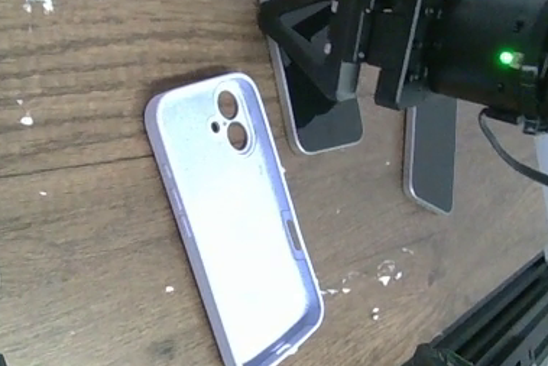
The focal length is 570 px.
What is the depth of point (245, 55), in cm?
32.6
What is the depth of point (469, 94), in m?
0.280
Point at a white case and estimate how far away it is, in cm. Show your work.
Pixel: (227, 193)
Edge pixels: (194, 85), (280, 363)
Span in the image = sqrt((280 - 194)^2 + (363 - 85)^2) = 291 px
Real span: about 15.1 cm
Depth = focal length * real span / span in the image = 570 * 15.1 / 291 = 29.6 cm
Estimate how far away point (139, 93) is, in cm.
27.1
